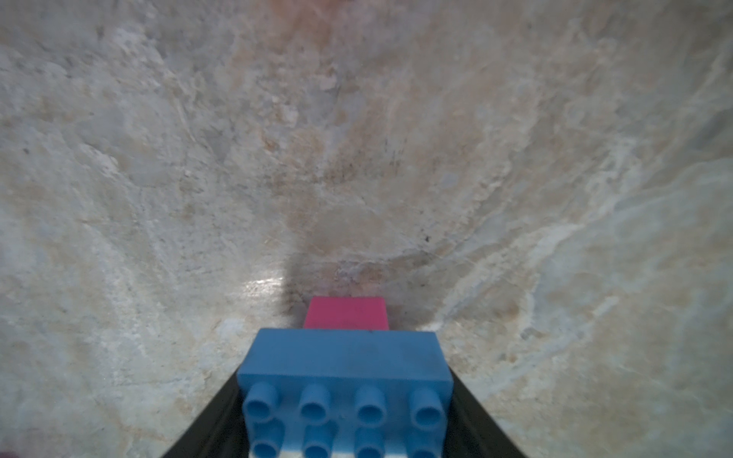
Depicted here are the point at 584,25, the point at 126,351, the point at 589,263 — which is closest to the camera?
the point at 584,25

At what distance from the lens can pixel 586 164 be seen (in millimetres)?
90

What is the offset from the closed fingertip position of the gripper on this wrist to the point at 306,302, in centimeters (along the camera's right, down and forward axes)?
(-2.1, -2.0, 1.8)

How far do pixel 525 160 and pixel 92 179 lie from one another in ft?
0.53

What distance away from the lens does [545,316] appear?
110 mm

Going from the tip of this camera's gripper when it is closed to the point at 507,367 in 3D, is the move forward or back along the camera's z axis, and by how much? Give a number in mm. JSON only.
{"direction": "forward", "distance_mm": 25}

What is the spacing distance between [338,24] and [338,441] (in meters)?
0.12

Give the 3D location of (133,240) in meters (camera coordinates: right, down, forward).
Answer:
(-0.091, 0.004, 0.107)

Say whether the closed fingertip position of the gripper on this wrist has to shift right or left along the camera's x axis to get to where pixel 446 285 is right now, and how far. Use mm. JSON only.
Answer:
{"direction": "right", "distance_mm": 39}

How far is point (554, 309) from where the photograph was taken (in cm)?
10.9

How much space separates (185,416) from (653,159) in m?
0.23

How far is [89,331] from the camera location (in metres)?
0.12

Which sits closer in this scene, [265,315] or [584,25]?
[584,25]

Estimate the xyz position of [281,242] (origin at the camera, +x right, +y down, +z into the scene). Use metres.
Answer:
(-0.028, 0.005, 0.105)

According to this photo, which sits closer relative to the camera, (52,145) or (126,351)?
(52,145)

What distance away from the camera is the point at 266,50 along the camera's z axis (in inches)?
3.30

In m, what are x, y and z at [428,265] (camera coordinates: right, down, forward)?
(0.031, 0.014, 0.105)

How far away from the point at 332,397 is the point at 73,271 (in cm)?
12.7

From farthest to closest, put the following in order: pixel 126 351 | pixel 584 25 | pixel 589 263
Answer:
pixel 126 351 > pixel 589 263 > pixel 584 25

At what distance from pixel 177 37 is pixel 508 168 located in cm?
11.9

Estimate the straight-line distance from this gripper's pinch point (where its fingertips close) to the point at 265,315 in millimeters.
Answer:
47

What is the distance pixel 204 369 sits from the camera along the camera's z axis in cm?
12.8

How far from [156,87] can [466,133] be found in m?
0.11

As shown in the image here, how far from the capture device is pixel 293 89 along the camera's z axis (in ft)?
0.29

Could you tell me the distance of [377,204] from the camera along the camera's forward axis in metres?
0.10

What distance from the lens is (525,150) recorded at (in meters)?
0.09

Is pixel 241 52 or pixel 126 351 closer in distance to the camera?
pixel 241 52
